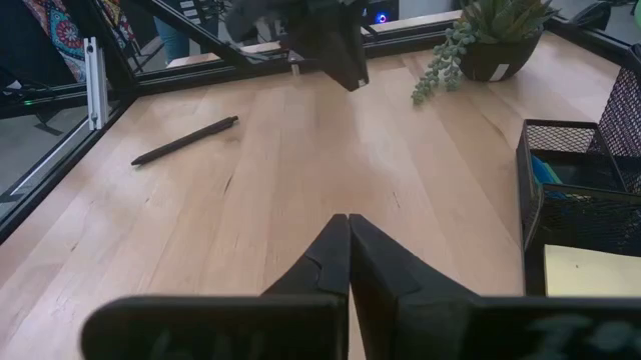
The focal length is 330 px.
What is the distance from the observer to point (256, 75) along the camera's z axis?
0.56m

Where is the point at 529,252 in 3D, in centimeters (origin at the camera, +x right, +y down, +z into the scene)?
(14.5, 5.0, 22.4)

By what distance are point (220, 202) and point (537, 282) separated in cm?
26.7

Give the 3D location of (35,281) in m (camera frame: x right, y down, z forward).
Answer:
(-0.244, 0.088, 0.280)

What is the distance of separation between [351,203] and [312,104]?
20.6 cm

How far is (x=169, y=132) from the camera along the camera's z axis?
0.46 meters

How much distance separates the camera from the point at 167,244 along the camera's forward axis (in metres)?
0.29

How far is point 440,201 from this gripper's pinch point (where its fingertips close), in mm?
194

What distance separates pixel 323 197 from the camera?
1.002ft

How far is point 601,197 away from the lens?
20.0cm

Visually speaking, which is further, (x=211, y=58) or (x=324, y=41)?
(x=211, y=58)

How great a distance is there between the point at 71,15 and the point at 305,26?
1.430 ft

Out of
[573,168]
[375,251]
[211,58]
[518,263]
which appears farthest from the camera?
[211,58]

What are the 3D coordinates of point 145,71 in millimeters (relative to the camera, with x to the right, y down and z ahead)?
(-322, -201, 604)

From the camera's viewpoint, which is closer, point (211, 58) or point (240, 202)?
point (240, 202)

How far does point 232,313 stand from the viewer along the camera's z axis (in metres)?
0.04

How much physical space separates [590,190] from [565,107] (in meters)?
0.20

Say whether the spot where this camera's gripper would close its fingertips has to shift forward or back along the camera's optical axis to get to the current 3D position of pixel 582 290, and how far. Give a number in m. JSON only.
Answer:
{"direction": "forward", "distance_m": 0.086}

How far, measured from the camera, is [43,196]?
0.38m

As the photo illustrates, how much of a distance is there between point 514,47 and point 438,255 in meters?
0.28

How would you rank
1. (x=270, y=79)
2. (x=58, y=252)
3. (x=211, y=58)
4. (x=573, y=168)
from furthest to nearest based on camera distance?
(x=211, y=58) → (x=270, y=79) → (x=58, y=252) → (x=573, y=168)

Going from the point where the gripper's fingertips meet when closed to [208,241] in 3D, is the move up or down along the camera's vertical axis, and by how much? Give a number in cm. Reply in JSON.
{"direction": "down", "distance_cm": 3.6}

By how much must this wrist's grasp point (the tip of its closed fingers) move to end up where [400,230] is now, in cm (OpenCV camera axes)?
(5.5, 2.2, 15.3)

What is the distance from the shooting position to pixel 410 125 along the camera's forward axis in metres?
0.38

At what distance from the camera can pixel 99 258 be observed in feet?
0.95

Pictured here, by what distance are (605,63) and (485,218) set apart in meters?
0.33

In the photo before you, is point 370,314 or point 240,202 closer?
point 370,314
